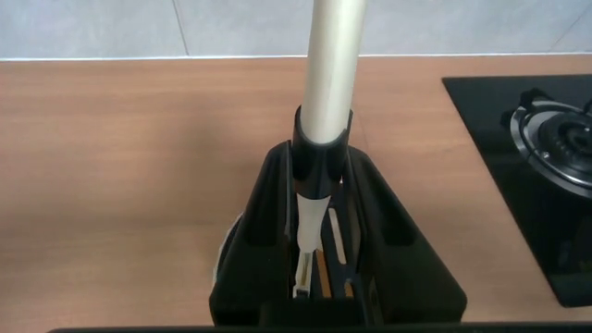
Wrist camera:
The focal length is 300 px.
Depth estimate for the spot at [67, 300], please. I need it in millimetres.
342 millimeters
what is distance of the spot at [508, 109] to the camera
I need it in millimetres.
590 millimeters
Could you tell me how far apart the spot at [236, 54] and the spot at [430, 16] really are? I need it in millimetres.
395 millimeters
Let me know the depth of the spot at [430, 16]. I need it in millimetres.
589 millimeters
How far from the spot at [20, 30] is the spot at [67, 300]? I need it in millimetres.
504 millimeters
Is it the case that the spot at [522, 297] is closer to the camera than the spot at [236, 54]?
yes
